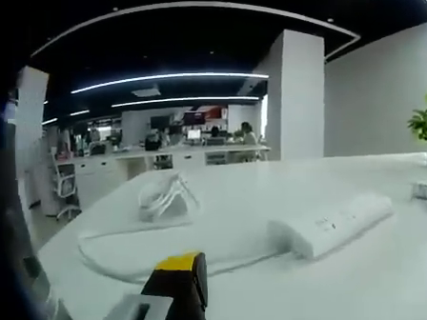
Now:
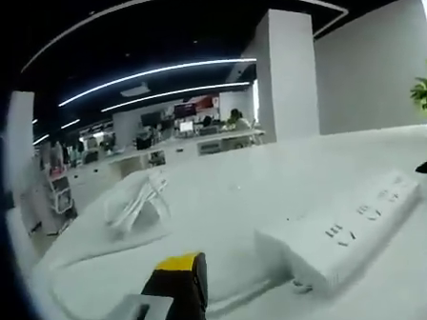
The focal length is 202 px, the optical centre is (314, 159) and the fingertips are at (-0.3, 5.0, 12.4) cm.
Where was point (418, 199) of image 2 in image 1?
[388, 214]
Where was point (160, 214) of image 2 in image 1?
[188, 206]
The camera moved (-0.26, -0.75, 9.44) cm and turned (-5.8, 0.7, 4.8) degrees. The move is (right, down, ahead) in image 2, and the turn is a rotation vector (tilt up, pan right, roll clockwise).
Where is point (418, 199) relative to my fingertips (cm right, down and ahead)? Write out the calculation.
Match in image 1: (388, 214)
Lens distortion: too large to triangulate
Depth: about 24.8 cm
Right of the camera: about 14.4 cm
Down from the camera: about 5.6 cm
From the fingertips = (right, down, depth) - fingertips = (14.4, 5.6, 24.8) - (-0.3, 5.0, 12.4) = (14.7, 0.6, 12.4) cm
Between the fingers? no
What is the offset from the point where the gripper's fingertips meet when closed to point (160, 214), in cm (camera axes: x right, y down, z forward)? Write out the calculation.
Match in image 1: (188, 206)
Lens distortion: too large to triangulate
Depth: about 22.4 cm
Right of the camera: about -22.6 cm
Down from the camera: about 8.2 cm
From the fingertips = (right, down, depth) - fingertips = (-22.6, 8.2, 22.4) - (-0.3, 5.0, 12.4) = (-22.3, 3.2, 10.0) cm
Between the fingers? no
